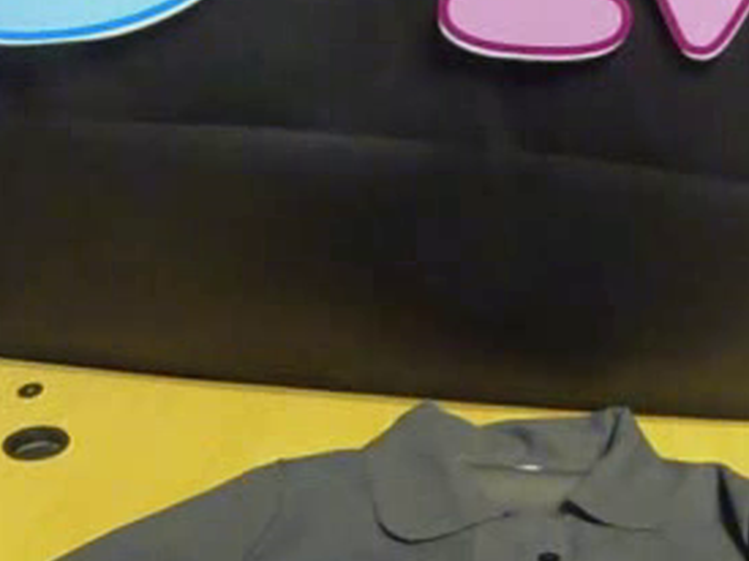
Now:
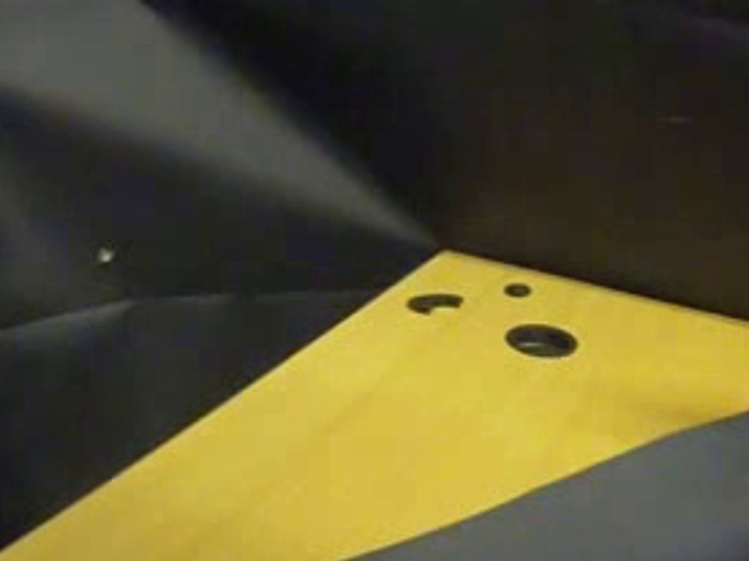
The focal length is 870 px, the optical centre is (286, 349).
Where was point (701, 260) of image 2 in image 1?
[180, 338]
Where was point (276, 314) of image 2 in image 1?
out of view
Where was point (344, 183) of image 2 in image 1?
out of view
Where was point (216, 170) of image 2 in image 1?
out of view
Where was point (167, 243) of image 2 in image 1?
out of view
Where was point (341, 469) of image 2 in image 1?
out of view
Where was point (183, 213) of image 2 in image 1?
out of view
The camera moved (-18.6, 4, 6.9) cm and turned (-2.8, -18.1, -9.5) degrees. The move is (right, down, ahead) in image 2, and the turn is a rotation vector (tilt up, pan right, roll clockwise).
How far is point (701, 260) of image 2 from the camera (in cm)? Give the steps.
Same point in image 1: (180, 338)
Lens distortion: too large to triangulate
Estimated depth: about 63.6 cm
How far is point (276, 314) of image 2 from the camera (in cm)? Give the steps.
Same point in image 1: out of view, so can't triangulate
Estimated depth: about 77.8 cm
